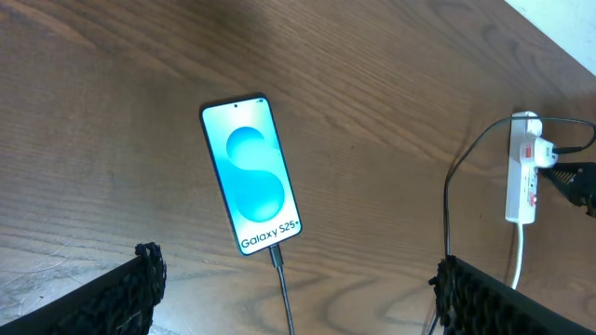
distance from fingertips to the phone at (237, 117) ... 0.238 m
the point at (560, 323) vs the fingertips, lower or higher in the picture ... lower
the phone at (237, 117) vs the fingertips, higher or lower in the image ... higher
